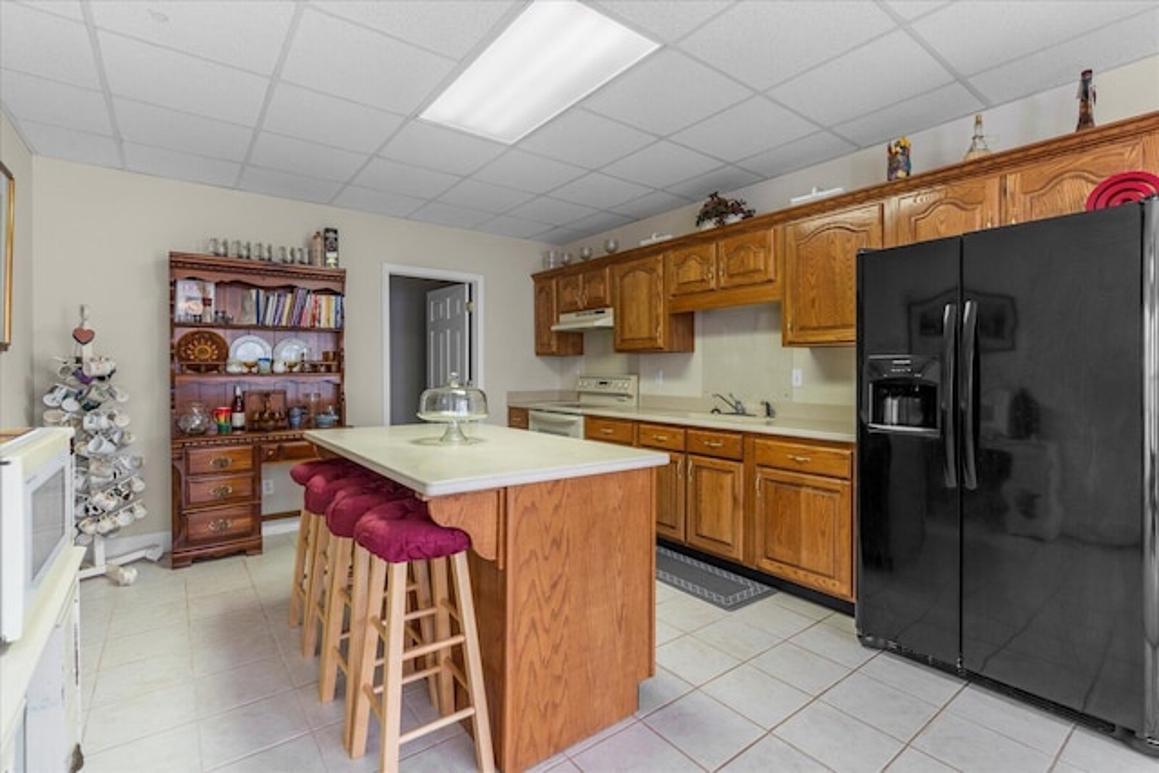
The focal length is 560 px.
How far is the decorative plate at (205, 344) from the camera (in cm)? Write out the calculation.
Endpoints: (174, 346), (228, 346)
Actual size ≈ 36.4 cm
Size in the image = 228 − 174 = 54 px
Depth = focal length × actual size ÷ size in the image = 560 × 36.4 ÷ 54 = 377.5 cm
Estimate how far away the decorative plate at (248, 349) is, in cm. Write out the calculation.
Endpoints: (229, 349), (271, 346)
Actual size ≈ 29.8 cm
Size in the image = √((271 − 229)² + (349 − 346)²) = 42 px
Depth = focal length × actual size ÷ size in the image = 560 × 29.8 ÷ 42 = 397.3 cm
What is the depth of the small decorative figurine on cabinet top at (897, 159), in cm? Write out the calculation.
Endpoints: (899, 137), (899, 179)
Actual size ≈ 21.0 cm
Size in the image = 179 − 137 = 42 px
Depth = focal length × actual size ÷ size in the image = 560 × 21.0 ÷ 42 = 280.0 cm
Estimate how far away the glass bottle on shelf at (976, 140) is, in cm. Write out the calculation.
Endpoints: (975, 115), (984, 156)
Actual size ≈ 19.2 cm
Size in the image = √((984 − 975)² + (156 − 115)²) = 42 px
Depth = focal length × actual size ÷ size in the image = 560 × 19.2 ÷ 42 = 256.0 cm
